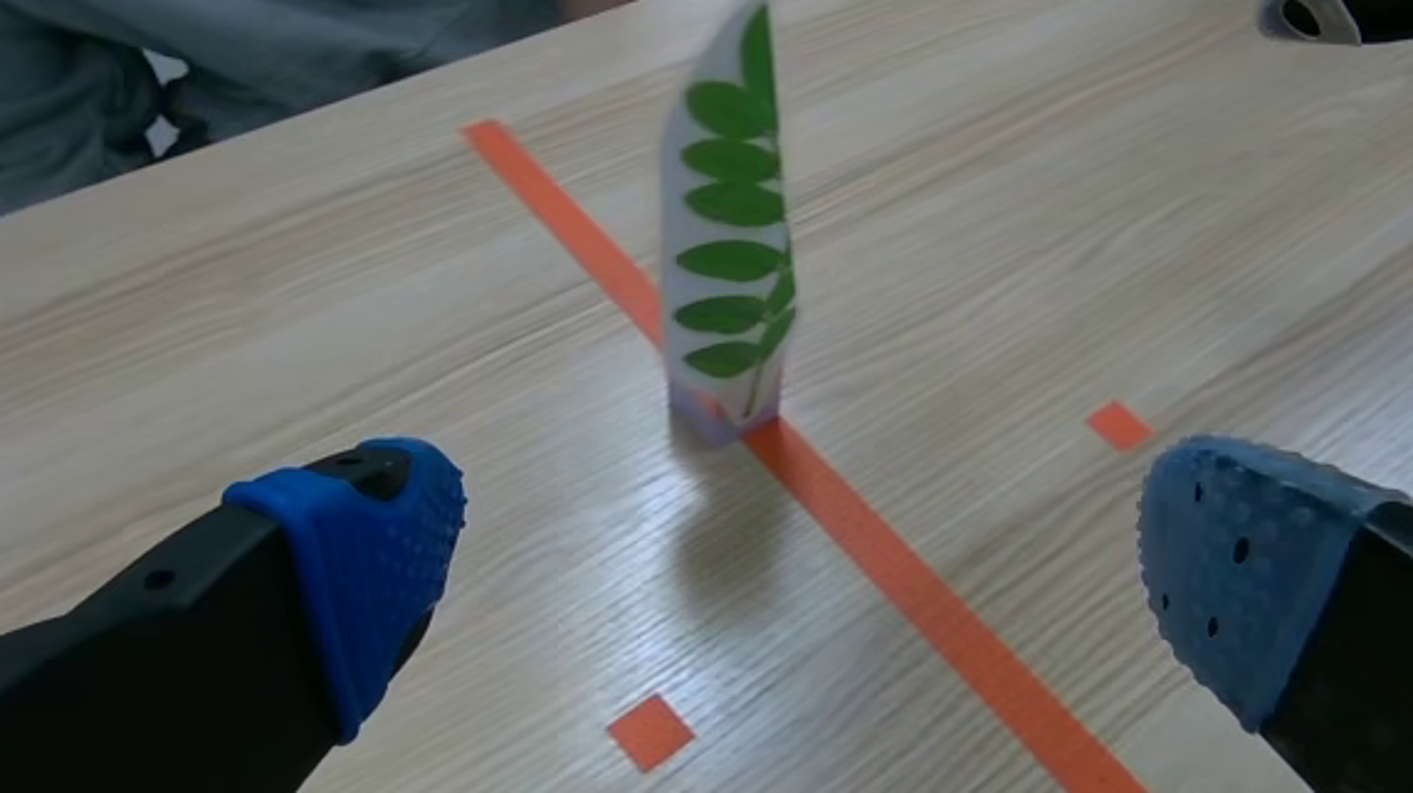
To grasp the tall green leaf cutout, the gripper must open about 1.5 inches.
